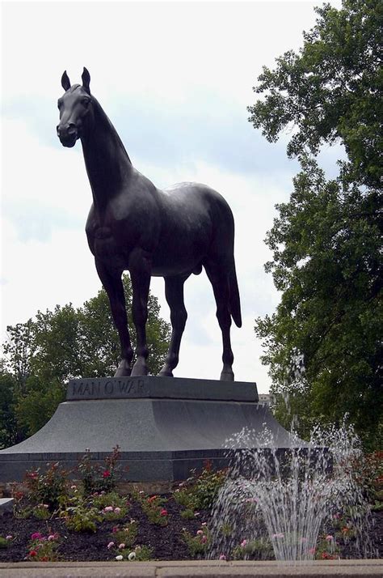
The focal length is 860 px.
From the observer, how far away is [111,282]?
1122 cm

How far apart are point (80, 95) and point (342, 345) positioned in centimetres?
1213

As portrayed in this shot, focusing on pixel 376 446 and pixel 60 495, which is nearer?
pixel 60 495

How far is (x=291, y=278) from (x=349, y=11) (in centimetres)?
748

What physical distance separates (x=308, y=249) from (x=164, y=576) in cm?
1695

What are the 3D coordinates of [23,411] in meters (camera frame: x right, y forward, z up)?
(-8.88, 45.09, -6.45)

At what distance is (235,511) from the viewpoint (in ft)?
26.6

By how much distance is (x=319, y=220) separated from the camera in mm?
21250

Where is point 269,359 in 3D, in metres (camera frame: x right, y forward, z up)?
(2.75, 30.19, -2.49)

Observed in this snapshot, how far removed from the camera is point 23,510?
8.42 metres

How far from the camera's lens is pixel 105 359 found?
1735 inches

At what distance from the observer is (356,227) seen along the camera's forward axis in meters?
20.5

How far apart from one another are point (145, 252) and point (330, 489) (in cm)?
378

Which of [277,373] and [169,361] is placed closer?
[169,361]

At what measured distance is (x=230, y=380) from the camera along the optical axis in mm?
12711

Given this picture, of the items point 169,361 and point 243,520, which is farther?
point 169,361

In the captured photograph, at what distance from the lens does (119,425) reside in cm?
1014

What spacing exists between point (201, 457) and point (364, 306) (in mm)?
11929

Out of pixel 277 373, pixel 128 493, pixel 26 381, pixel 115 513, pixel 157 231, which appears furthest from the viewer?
pixel 26 381

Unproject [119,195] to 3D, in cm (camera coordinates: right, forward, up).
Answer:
(-91, 1079, 118)

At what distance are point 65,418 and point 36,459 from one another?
0.73m

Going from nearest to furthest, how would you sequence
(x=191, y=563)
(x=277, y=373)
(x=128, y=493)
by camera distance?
(x=191, y=563), (x=128, y=493), (x=277, y=373)

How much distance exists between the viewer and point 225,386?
12.0 m
